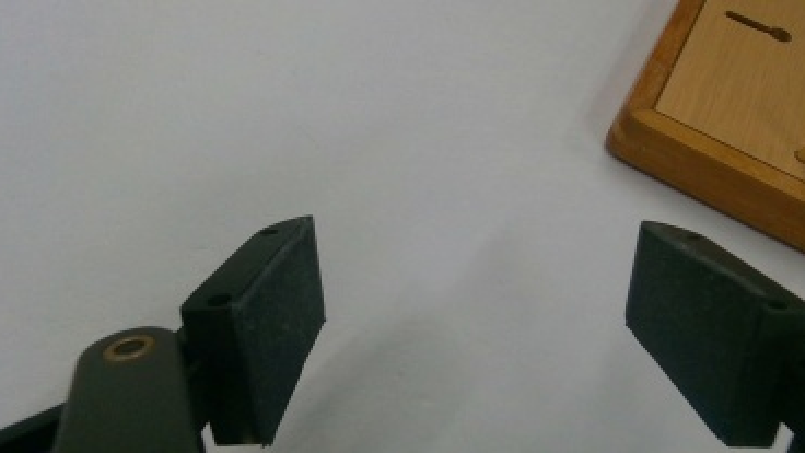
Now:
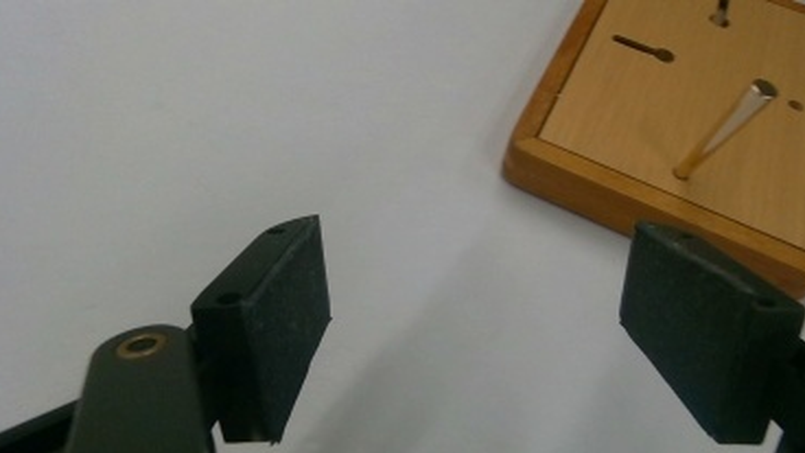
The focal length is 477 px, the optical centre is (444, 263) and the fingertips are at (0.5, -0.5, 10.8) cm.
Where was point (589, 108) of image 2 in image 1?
[705, 83]
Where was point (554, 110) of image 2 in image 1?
[669, 83]
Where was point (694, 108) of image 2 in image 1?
out of view
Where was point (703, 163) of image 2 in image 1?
out of view
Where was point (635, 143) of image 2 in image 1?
[754, 122]
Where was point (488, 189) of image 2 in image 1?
[589, 162]
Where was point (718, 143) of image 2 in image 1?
out of view
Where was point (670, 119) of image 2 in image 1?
[789, 100]
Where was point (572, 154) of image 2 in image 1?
[690, 129]
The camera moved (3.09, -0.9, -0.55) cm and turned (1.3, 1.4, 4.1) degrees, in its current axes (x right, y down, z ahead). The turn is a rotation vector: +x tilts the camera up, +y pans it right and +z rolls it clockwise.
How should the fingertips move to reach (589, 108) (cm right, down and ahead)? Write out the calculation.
Match in image 1: (705, 83)
Lens distortion: small
With the camera's turn undone = (705, 83) rotated by (-1.3, -1.4, -4.1) degrees = (675, 80)
Shift in x = 675 - 589 = 86 px
Pixels from centre = 675 - 444 = 231 px
Depth = (focal length × move right - pixels from centre × move ahead) / shift = (477 × 3.09 - 231 × (-0.55)) / 86 = (1473.93 - (-127.05)) / 86 = 1600.98 / 86 = 18.6 cm
Right of the camera = (x - centre x) × depth / focal length = (589 - 444) × 18.6 / 477 = 5.7 cm
Down from the camera = (y - centre y) × depth / focal length = (108 - 263) × 18.6 / 477 = -6.0 cm
Offset = (right, down, depth) - fingertips = (5.7, -6.0, 18.6) - (0.5, -0.5, 10.8) = (5.2, -5.5, 7.8) cm
Is that point where the fingertips would close? no
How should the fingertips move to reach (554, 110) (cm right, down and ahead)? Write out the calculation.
Match in image 1: (669, 83)
Lens distortion: small
With the camera's turn undone = (669, 83) rotated by (-1.3, -1.4, -4.1) degrees = (640, 82)
Shift in x = 640 - 554 = 86 px
Pixels from centre = 640 - 444 = 196 px
Depth = (focal length × move right - pixels from centre × move ahead) / shift = (477 × 3.09 - 196 × (-0.55)) / 86 = (1473.93 - (-107.8)) / 86 = 1581.73 / 86 = 18.4 cm
Right of the camera = (x - centre x) × depth / focal length = (554 - 444) × 18.4 / 477 = 4.2 cm
Down from the camera = (y - centre y) × depth / focal length = (110 - 263) × 18.4 / 477 = -5.9 cm
Offset = (right, down, depth) - fingertips = (4.2, -5.9, 18.4) - (0.5, -0.5, 10.8) = (3.7, -5.4, 7.6) cm
Is that point where the fingertips would close? no
